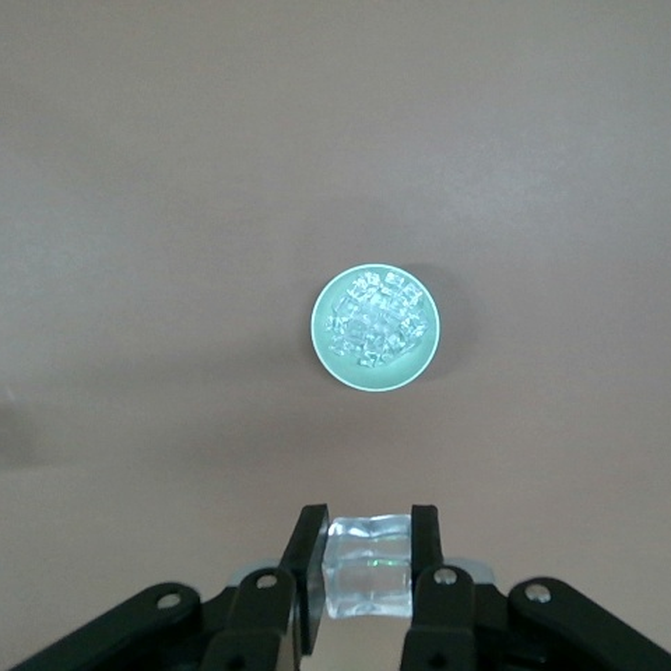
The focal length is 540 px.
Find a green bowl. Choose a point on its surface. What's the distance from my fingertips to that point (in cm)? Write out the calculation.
Where the fingertips would meet: pixel (368, 534), depth ~ 16.4 cm
Green bowl: pixel (383, 378), depth ~ 59.2 cm
Ahead = object depth - fingertip depth = 59.2 - 16.4 = 42.8 cm
Right of the fingertips ~ -1.2 cm
Down from the fingertips ~ -1.6 cm
Distance = sqrt(ahead**2 + right**2 + down**2) = sqrt(42.8**2 + (-1.2)**2 + (-1.6)**2) = 42.8 cm
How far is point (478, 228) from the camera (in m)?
0.596
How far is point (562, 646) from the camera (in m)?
0.098
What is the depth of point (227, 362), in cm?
62.5
